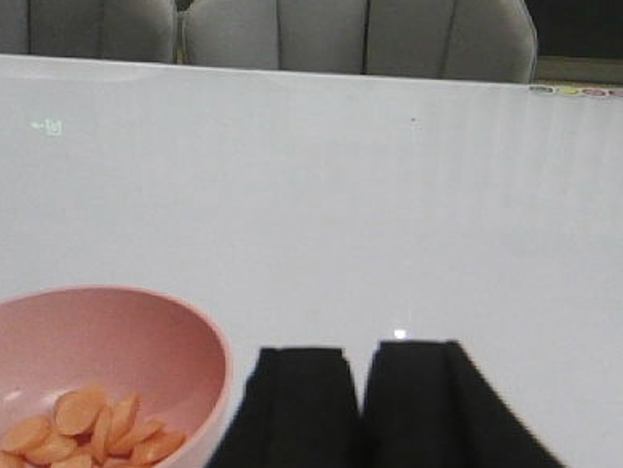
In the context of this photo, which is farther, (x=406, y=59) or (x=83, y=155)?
(x=406, y=59)

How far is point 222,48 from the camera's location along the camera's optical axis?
106.4 centimetres

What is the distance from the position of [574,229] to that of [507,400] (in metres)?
0.20

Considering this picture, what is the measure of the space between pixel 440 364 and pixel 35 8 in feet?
3.88

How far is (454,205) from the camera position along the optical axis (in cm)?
58.8

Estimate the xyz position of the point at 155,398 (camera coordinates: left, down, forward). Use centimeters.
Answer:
(7.3, 7.7, 37.7)

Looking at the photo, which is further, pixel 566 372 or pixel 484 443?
pixel 566 372

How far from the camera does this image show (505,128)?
72.8 cm

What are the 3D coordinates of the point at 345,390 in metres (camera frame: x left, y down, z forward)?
(-0.005, 0.021, 0.106)

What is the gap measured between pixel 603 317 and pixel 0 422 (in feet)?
1.07

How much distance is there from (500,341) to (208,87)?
1.582 ft

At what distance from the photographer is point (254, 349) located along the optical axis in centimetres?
43.0

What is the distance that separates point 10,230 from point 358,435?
0.49 metres

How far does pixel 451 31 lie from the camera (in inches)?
41.80

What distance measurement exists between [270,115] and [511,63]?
398mm

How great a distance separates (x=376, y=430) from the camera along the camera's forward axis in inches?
3.90

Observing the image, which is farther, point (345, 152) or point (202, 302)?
point (345, 152)

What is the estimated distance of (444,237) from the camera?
54.3 centimetres

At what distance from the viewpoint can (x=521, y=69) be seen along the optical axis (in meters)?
0.98

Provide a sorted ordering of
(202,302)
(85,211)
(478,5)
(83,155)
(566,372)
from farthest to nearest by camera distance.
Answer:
(478,5) > (83,155) > (85,211) > (202,302) > (566,372)

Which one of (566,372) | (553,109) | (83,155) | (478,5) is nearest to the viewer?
(566,372)

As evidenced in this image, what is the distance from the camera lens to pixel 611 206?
0.59 m

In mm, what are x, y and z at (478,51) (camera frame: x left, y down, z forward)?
(-222, -242, 1026)
